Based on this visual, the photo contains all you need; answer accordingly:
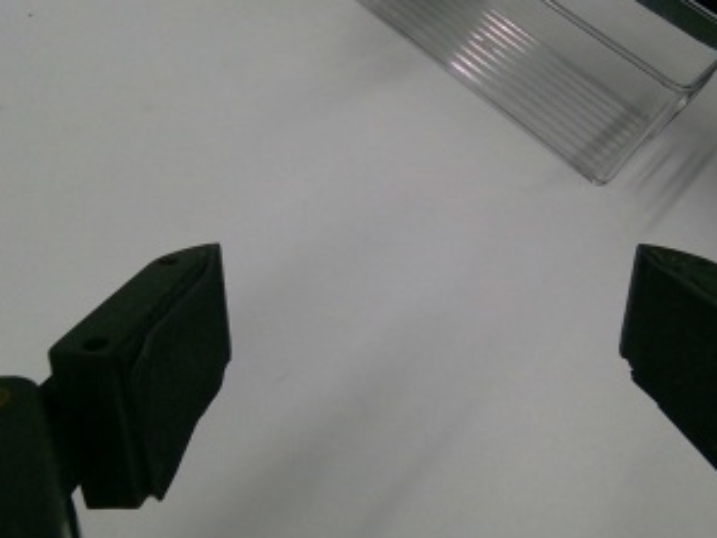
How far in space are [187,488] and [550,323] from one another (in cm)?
17.1

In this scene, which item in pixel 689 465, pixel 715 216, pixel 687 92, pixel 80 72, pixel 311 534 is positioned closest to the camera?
pixel 311 534

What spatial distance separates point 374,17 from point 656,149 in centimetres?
21.2

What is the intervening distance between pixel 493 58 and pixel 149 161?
0.237 m

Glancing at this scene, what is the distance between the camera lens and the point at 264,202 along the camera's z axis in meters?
0.254

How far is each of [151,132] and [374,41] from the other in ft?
0.522

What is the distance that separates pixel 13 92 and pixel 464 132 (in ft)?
0.775

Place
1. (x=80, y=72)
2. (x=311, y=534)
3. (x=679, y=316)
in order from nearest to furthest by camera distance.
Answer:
(x=679, y=316) → (x=311, y=534) → (x=80, y=72)

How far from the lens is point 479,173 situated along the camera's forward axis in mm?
293

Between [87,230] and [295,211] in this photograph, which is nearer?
[87,230]

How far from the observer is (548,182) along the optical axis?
11.73 inches

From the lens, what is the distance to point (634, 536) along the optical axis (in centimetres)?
19.4

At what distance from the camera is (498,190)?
0.287m

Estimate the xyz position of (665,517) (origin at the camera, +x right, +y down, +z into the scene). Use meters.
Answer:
(0.125, 0.101, 0.200)

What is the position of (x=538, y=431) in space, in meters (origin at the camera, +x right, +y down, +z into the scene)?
(0.076, 0.068, 0.212)

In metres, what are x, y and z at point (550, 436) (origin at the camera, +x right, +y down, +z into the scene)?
(0.081, 0.071, 0.212)

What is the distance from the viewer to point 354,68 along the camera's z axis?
1.065 feet

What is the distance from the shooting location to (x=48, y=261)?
21.8cm

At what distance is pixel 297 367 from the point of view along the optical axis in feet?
0.691

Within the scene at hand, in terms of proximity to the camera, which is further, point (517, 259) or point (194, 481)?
point (517, 259)

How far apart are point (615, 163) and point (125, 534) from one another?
312 millimetres

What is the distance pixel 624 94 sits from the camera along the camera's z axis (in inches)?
13.71

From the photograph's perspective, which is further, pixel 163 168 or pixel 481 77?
pixel 481 77
